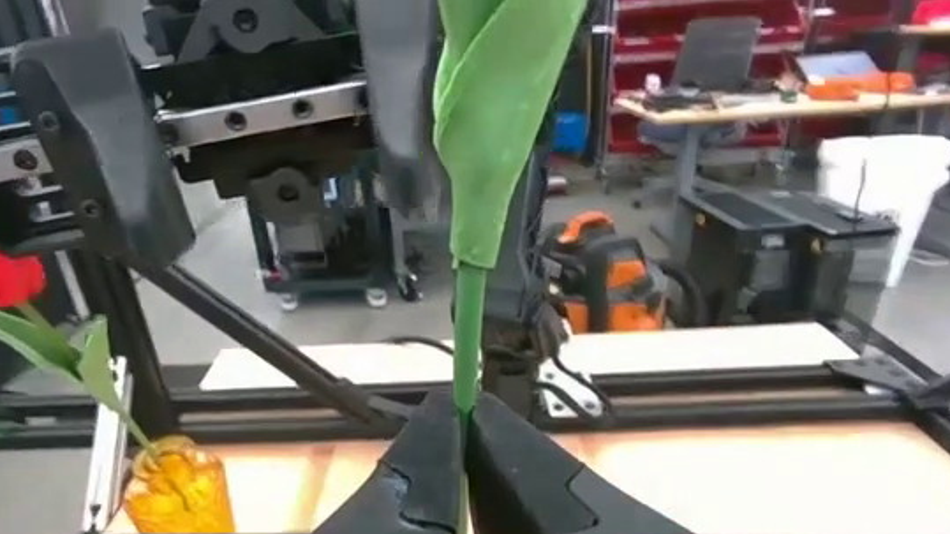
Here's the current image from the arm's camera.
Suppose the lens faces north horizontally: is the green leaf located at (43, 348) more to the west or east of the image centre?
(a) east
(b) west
(b) west
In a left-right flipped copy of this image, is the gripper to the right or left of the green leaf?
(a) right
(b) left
(b) left
